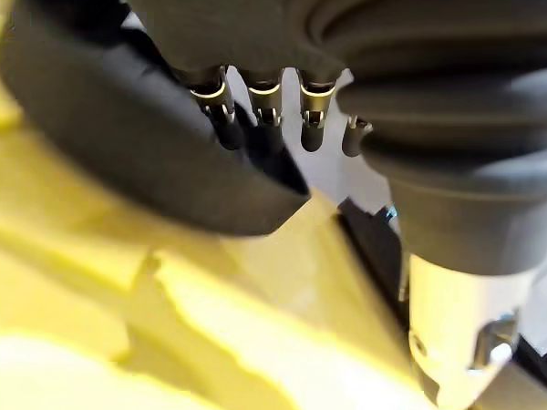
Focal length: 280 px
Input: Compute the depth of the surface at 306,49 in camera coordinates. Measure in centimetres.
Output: 6.9
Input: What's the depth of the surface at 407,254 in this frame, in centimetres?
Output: 7.5
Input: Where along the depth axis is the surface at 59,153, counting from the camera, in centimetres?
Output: 14.5
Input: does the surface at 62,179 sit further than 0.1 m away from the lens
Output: yes
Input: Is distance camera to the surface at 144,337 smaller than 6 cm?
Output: no
